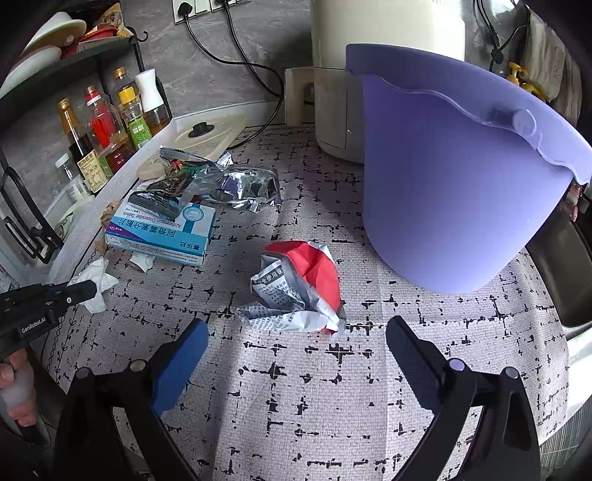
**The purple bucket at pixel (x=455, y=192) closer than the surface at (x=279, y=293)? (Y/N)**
Y

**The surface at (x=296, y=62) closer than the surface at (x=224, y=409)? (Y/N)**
N

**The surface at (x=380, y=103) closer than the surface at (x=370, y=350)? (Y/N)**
Y

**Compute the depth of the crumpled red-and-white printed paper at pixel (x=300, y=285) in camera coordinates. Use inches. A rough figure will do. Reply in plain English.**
Maybe 5 inches.

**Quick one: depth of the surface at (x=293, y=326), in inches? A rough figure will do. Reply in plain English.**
5 inches from the camera.

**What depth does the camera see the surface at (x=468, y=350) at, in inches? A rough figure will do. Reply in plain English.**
About 5 inches from the camera.

